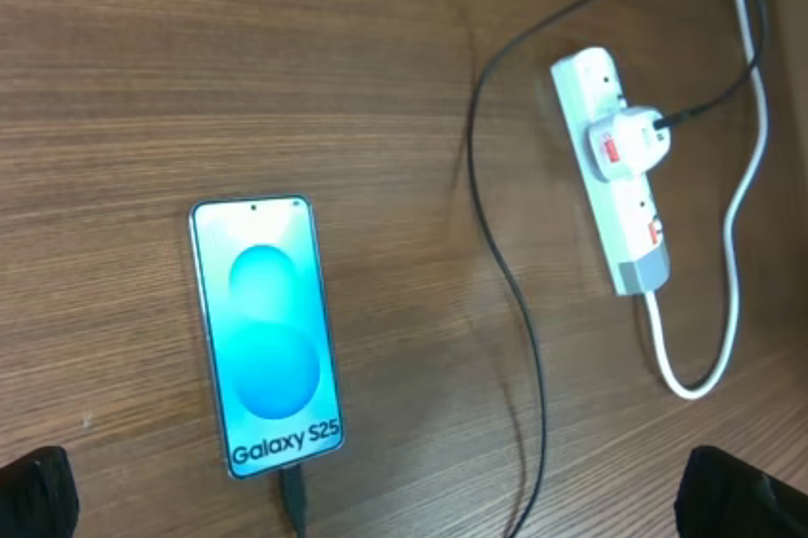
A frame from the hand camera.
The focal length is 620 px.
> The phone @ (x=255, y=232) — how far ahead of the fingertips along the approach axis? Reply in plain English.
In the pointing direction, the distance still to close between the jaws and the phone @ (x=255, y=232) is 236 mm.
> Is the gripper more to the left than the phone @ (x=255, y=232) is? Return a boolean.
False
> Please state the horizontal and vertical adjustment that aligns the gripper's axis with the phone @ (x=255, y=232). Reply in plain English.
The sideways and vertical offset from the gripper's axis to the phone @ (x=255, y=232) is 68 mm to the left and 62 mm down.
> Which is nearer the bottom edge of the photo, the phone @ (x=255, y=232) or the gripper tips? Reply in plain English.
The gripper tips are nearer the bottom of the photo than the phone @ (x=255, y=232).
